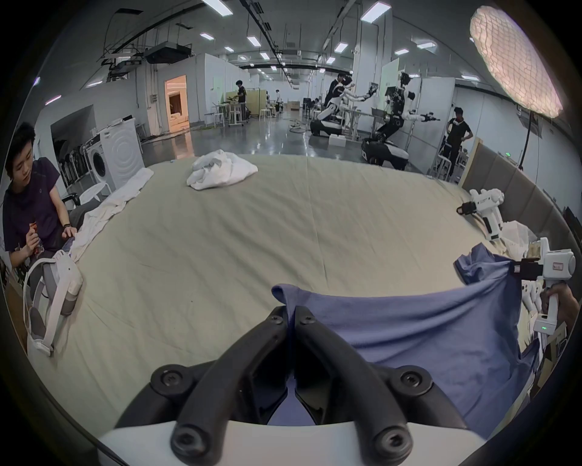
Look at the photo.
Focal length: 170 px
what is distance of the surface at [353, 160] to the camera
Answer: 229.6cm
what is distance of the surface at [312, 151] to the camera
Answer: 253.5cm
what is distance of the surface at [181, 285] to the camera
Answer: 23.9cm
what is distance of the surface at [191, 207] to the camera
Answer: 40.1cm
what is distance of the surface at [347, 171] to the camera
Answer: 62.8cm
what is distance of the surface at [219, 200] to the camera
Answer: 42.5cm
